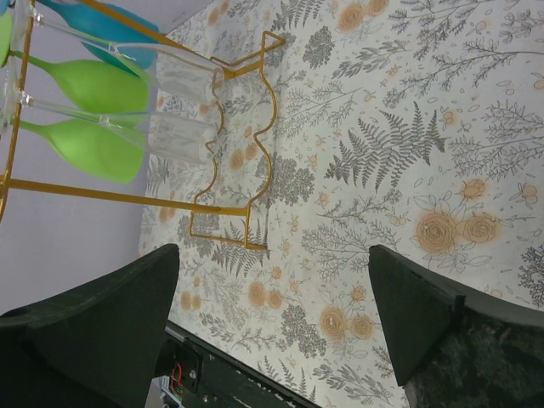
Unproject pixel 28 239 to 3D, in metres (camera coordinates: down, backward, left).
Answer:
(0.072, -0.752, 0.564)

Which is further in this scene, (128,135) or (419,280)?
(128,135)

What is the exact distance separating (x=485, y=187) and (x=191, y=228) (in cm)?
53.0

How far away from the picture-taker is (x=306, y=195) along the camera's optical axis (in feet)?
1.576

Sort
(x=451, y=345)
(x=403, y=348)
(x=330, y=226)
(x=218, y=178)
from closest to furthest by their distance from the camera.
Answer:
(x=451, y=345) < (x=403, y=348) < (x=330, y=226) < (x=218, y=178)

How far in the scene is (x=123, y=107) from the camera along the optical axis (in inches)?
18.15

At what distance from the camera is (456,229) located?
0.335m

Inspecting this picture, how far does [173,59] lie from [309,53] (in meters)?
0.202

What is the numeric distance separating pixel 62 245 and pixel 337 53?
75.5 cm

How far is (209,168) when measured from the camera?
0.666 metres

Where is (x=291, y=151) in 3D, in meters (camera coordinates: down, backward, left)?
(-0.086, -0.510, -0.026)

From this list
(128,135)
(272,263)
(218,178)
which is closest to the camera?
(128,135)

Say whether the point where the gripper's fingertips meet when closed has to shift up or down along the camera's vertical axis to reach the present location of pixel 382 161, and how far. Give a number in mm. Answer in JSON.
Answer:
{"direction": "up", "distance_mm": 75}

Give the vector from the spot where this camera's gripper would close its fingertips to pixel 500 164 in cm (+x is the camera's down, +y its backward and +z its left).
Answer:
(-6.0, -16.4, -21.5)

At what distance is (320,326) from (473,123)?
29.9cm

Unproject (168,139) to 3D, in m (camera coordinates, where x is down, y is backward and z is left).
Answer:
(-0.084, -0.410, 0.131)

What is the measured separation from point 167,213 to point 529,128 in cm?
68.2

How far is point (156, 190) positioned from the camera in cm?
82.6

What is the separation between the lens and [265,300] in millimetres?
516

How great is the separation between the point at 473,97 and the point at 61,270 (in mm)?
899

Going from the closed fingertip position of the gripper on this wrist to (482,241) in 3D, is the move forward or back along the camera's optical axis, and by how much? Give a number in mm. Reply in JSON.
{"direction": "forward", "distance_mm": 168}

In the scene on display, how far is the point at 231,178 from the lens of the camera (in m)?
0.611

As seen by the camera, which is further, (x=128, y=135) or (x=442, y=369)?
(x=128, y=135)

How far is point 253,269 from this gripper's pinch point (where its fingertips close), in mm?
403

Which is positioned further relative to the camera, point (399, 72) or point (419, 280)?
point (399, 72)

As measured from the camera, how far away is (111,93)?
448 mm

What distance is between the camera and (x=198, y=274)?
65.6 cm
